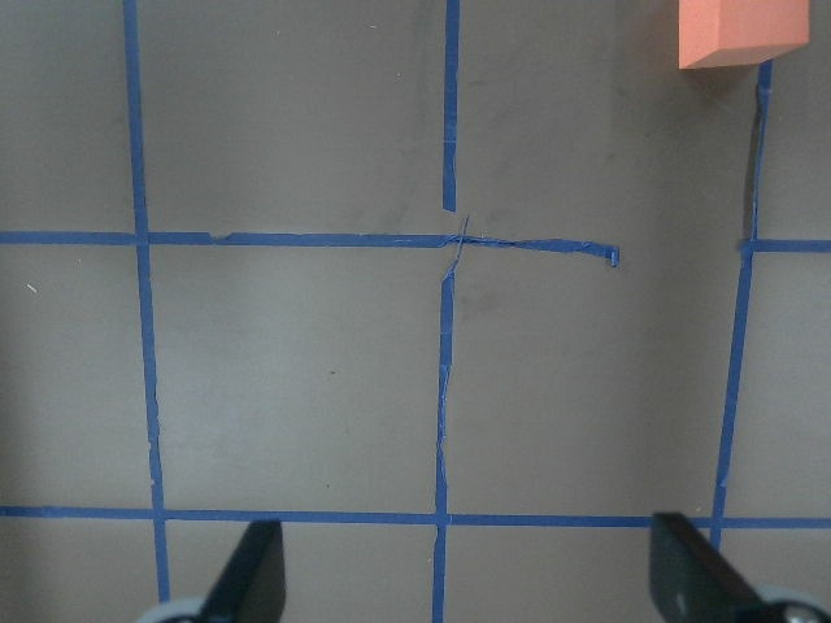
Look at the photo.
How far to the left or right of where the gripper is pointing is the orange block in millimeters?
Answer: Right by 188 millimeters
In the eye-in-hand camera, how far vertically is the orange block from the gripper's approach line in millimeters?
Answer: Up by 220 millimeters
Project the fingertip-to-orange block vector onto the approach axis: how long is it in millimeters?
Answer: 255 millimeters
